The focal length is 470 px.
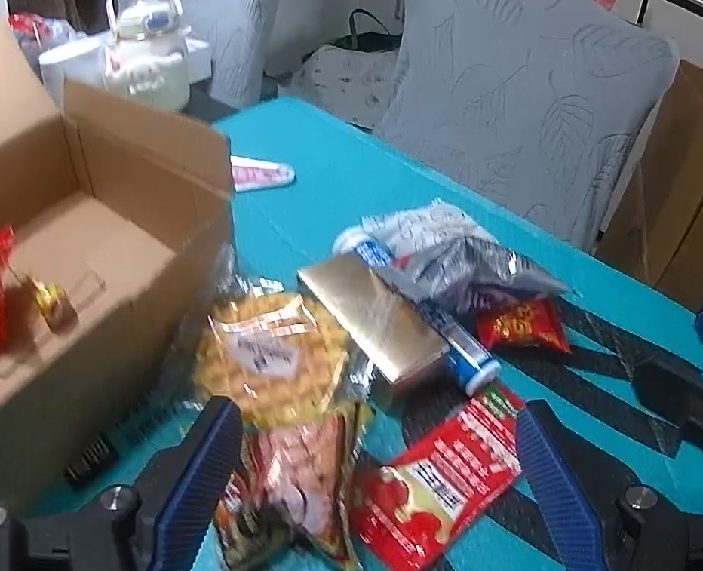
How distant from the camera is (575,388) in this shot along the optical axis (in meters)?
0.279

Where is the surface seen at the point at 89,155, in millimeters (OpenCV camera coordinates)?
(-227, -111, 342)

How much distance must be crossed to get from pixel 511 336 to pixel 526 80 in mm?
473

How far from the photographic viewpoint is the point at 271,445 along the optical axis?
7.60 inches

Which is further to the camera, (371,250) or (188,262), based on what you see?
(371,250)

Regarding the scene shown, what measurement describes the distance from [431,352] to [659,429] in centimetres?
17.0

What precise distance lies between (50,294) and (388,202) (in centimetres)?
28.7

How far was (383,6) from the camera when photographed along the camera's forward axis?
194.7 cm

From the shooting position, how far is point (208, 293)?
0.874ft

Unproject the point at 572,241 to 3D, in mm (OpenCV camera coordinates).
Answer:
(316, -62, 607)

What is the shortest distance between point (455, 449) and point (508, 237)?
0.675ft

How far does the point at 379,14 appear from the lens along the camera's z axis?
1.976 m

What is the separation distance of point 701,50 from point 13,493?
1.647 metres

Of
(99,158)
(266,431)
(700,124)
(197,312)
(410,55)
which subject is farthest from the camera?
(410,55)

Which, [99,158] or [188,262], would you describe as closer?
[188,262]

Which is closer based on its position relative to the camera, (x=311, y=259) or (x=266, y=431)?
(x=266, y=431)

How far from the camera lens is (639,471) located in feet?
0.759

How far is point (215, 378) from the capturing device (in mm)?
243

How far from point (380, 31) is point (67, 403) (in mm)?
2196

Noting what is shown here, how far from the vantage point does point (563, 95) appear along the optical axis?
563 mm

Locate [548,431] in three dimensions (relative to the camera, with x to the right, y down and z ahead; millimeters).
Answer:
(44, 33, 94)

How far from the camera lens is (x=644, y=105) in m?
0.497

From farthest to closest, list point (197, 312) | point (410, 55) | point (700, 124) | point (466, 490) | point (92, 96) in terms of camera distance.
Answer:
point (410, 55) > point (700, 124) > point (92, 96) > point (197, 312) > point (466, 490)
